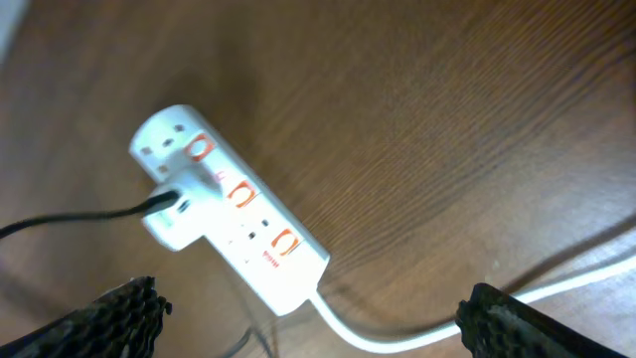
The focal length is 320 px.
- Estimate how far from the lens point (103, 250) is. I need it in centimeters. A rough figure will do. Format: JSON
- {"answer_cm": 36}
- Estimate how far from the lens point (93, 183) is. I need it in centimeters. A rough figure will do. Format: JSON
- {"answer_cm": 34}
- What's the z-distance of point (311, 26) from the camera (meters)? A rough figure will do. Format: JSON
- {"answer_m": 0.26}
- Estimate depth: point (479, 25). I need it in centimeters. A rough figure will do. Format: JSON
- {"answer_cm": 23}
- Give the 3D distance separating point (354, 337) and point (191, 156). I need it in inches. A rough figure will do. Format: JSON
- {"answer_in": 9}
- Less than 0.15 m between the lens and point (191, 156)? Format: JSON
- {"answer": false}
